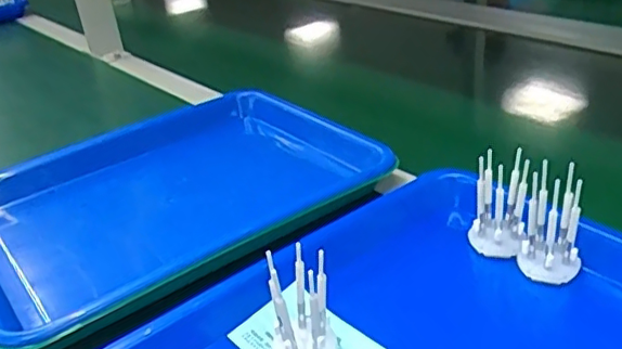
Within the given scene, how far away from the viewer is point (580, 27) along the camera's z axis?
1.658 meters

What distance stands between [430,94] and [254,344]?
1.697 m

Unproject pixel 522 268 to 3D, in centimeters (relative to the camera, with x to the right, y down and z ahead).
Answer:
(14.1, 6.2, 41.7)

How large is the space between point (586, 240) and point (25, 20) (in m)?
1.221

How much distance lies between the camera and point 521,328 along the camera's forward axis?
15.70 inches

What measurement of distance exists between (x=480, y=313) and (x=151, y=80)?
0.783 metres

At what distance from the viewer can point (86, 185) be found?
613 millimetres

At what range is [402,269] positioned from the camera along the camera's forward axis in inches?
17.81

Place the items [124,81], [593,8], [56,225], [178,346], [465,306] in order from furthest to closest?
[593,8], [124,81], [56,225], [465,306], [178,346]

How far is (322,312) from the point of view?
0.369m

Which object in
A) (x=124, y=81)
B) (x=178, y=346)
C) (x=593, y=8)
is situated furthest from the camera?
(x=593, y=8)

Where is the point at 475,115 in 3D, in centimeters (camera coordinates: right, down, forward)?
(45.8, -16.5, 174.7)

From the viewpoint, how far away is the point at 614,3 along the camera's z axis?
139.5cm

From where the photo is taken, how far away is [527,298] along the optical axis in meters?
0.413

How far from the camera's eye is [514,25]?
162.8 centimetres

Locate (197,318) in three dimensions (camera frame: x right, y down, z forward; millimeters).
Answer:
(-71, 90, 390)

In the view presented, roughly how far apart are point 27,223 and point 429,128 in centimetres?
159.5

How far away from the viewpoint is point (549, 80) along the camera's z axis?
252.4 centimetres

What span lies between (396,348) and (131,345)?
0.158m

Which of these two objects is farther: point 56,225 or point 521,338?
point 56,225

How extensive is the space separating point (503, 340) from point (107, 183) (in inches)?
16.10

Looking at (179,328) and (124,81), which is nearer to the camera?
(179,328)
